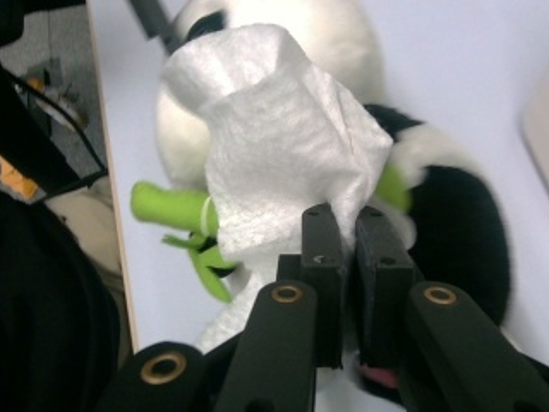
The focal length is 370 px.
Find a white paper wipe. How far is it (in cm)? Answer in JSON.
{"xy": [299, 145], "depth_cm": 10.0}
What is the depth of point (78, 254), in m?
0.37
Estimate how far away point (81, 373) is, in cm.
32.2
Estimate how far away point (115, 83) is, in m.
0.34
